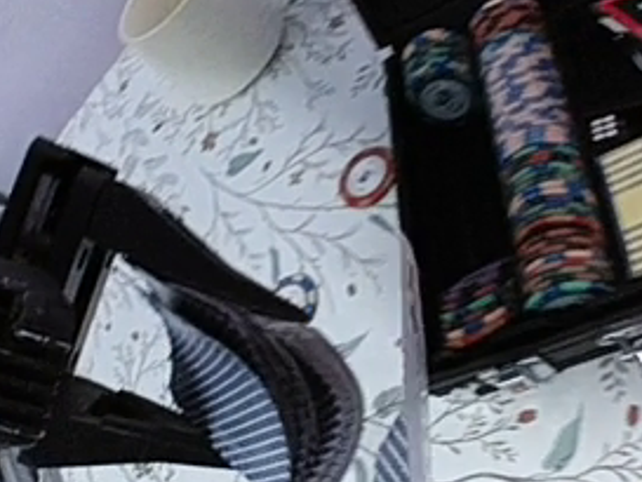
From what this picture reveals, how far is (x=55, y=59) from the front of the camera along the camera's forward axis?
31.19 inches

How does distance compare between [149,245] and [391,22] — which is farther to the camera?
[391,22]

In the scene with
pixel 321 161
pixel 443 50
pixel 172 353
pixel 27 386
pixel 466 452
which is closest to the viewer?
pixel 27 386

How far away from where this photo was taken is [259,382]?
0.215 meters

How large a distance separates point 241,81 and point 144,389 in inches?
9.05

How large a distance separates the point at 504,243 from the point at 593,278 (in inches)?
2.99

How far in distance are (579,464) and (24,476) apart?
0.424 m

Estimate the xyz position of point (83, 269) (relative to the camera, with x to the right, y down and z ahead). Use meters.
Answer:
(-0.076, 0.009, 0.251)

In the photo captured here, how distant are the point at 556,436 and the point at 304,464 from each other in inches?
6.04

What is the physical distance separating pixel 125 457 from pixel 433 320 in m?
0.165

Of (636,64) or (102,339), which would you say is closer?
(636,64)

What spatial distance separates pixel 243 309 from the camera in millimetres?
253

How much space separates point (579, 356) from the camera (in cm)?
32.3

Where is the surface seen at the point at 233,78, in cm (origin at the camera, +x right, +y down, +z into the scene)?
(-6.5, -11.8, 57.7)

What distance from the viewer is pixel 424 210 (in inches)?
15.76

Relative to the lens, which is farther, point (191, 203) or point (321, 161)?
point (191, 203)

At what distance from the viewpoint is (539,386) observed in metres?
0.342

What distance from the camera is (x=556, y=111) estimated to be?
356 millimetres

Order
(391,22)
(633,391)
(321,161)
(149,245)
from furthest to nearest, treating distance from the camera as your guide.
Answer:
(321,161) > (391,22) > (633,391) > (149,245)

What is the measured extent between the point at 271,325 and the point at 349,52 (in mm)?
343

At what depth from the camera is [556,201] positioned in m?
0.328

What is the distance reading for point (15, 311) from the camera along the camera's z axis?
0.540 feet

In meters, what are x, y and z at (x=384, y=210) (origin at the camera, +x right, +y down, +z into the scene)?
(0.036, -0.017, 0.448)
